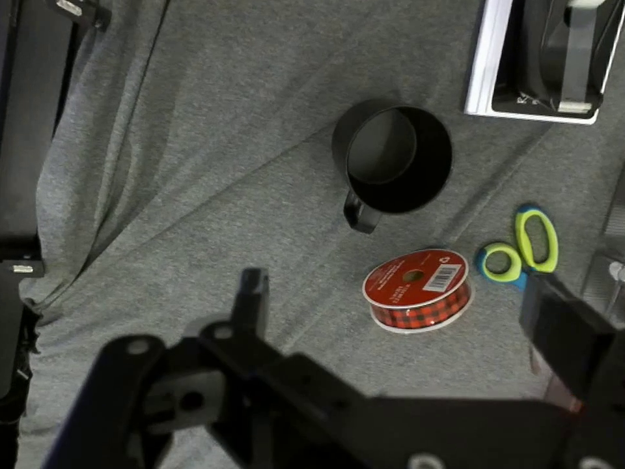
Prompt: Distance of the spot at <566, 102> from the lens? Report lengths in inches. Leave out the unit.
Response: 14.4

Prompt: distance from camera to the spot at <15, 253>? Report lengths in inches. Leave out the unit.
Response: 17.6

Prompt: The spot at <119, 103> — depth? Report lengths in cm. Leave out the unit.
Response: 40.8

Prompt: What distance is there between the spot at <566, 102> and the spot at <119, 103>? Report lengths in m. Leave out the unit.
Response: 0.362

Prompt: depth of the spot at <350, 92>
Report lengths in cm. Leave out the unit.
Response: 43.0

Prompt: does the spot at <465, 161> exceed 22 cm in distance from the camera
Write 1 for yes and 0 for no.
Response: 1

